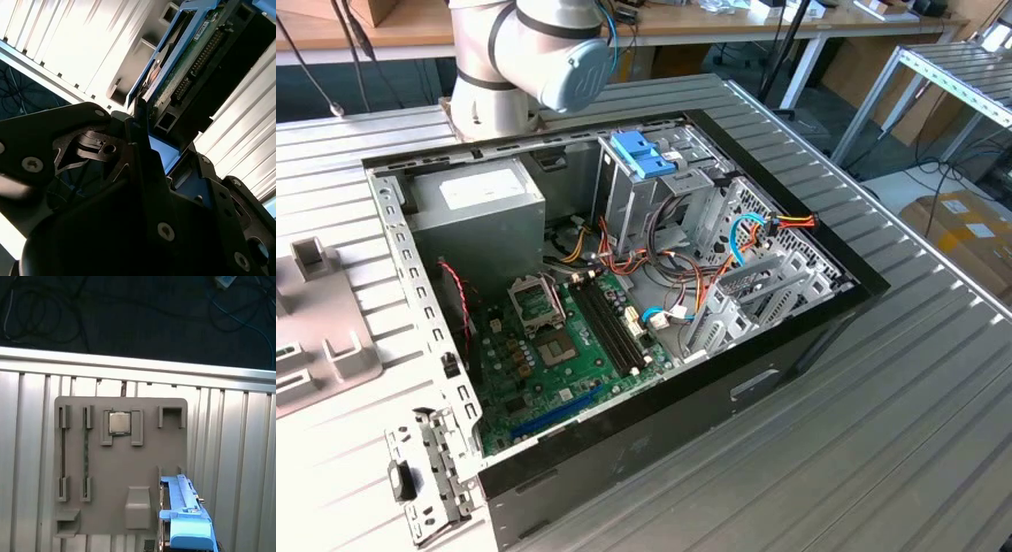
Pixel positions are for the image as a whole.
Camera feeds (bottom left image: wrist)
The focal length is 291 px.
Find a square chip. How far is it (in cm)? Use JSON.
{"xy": [119, 422], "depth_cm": 44.6}
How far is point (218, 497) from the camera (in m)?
0.48
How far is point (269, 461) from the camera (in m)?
0.48
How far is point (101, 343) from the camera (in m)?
1.26
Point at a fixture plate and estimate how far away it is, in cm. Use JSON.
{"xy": [122, 466], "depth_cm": 45.7}
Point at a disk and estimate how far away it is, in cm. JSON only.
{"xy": [188, 532], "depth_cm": 11.4}
